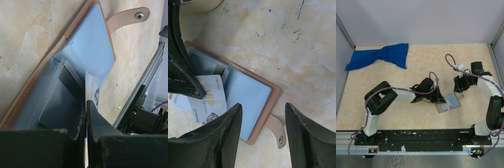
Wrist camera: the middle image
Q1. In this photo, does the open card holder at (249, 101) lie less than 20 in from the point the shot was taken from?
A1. yes

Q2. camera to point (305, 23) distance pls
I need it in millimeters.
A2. It's about 183 mm away.

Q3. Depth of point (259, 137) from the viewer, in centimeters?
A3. I'd estimate 23.3 cm.

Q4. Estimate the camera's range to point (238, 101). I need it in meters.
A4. Close to 0.220 m.

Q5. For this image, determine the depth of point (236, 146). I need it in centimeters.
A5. Point (236, 146) sits about 11.8 cm away.

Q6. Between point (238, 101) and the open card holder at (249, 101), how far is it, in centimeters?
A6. 1.7 cm or so.

